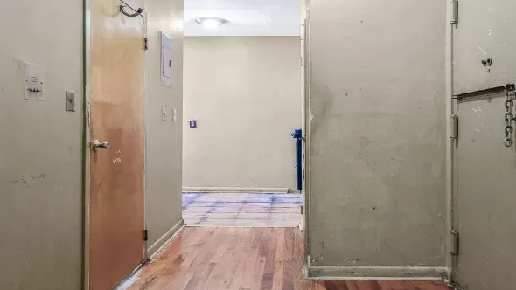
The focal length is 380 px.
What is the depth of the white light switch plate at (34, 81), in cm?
162.8
